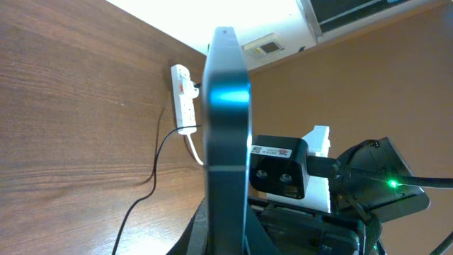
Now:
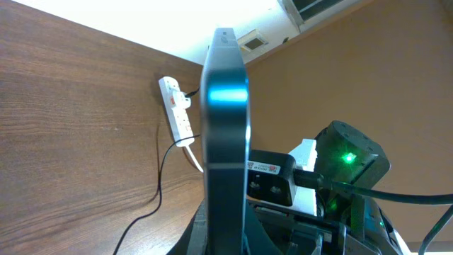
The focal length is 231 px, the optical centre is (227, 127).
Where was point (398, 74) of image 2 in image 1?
[409, 97]
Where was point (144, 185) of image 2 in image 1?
[140, 163]
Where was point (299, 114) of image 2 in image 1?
[304, 124]
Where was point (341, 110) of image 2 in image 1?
[347, 126]
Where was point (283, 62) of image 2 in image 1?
[296, 71]
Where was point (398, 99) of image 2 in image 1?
[406, 123]
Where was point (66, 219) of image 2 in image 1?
[60, 179]
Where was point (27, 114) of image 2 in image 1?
[41, 73]
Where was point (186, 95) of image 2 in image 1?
[195, 85]
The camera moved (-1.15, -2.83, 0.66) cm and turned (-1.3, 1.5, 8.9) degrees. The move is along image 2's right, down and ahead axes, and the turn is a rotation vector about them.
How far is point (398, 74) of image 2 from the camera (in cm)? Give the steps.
Same point in image 1: (409, 97)
Lens distortion: small
Corrected for the turn = (409, 97) rotated by (1.3, -1.5, -8.9) degrees = (393, 65)
Parallax in y = 65 - 74 = -9 px, too small to triangulate
Estimated depth: about 78.1 cm
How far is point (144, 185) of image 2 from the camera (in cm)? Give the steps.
Same point in image 1: (140, 163)
Lens distortion: small
Corrected for the turn = (140, 163) rotated by (1.3, -1.5, -8.9) degrees = (140, 172)
Parallax in y = 172 - 185 = -13 px
Pixels from centre = 172 - 127 = 45 px
Depth = (focal length * move down - pixels from centre * move ahead) / parallax = (231 * (-2.83) - 45 * 0.66) / (-13) = (-653.73 - 29.7) / (-13) = -683.43 / (-13) = 52.6 cm
